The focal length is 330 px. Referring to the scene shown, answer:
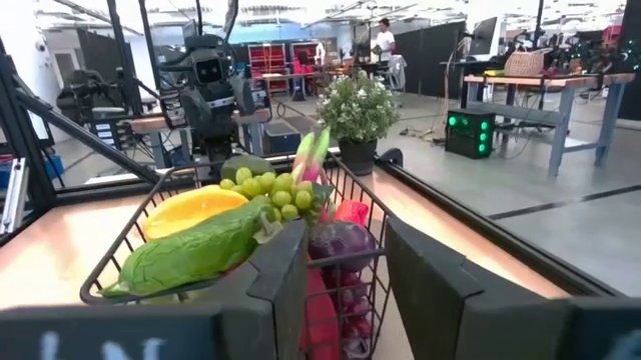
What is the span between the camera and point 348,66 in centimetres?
509.7

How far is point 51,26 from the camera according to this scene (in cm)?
378.3

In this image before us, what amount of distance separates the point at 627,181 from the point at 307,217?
325.7 centimetres

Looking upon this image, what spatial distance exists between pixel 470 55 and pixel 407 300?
4205 mm

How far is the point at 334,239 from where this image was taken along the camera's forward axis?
0.266 meters

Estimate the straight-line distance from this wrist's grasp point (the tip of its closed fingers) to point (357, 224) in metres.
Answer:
0.178

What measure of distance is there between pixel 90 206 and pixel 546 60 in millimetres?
3479

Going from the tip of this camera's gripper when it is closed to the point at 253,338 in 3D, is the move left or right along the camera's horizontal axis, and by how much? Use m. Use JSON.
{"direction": "left", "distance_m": 0.019}

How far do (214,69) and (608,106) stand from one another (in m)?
3.629

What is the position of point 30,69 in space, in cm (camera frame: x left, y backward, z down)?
(316.4, -354.0, -120.7)

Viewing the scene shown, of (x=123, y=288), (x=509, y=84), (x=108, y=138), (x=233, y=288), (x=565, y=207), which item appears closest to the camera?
(x=233, y=288)

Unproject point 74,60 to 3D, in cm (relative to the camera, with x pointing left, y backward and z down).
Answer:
(293.4, -387.6, -143.2)

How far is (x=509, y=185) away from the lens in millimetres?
2582

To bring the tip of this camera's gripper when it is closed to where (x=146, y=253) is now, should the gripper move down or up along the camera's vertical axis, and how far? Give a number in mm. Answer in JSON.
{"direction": "down", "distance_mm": 27}

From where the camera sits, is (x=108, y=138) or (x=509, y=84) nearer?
(x=108, y=138)

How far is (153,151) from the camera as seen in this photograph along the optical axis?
1851 millimetres

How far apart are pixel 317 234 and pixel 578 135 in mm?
3992

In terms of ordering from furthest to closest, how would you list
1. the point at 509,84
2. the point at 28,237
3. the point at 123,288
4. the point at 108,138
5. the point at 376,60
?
the point at 376,60 > the point at 509,84 > the point at 108,138 > the point at 28,237 > the point at 123,288

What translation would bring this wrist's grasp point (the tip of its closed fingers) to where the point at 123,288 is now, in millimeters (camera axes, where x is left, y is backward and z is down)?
(126, -82, 47)

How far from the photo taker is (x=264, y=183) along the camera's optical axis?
0.358 meters

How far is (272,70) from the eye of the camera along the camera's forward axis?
492.4cm

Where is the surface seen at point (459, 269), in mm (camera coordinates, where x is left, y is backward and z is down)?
(-30, -69, 19)

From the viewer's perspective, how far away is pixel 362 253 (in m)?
0.239

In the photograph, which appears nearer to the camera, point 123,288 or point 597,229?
point 123,288

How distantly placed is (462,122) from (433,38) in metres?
2.265

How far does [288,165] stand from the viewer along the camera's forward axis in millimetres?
783

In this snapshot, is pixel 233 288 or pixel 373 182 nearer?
pixel 233 288
